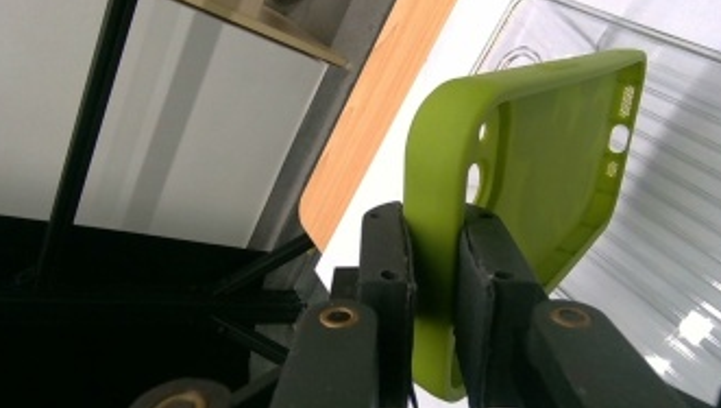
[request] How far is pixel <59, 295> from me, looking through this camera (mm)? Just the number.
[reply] 1084
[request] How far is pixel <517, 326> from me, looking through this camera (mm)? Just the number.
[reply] 76
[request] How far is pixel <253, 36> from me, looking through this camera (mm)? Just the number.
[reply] 1298
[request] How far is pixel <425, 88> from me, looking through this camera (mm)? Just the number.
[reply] 356
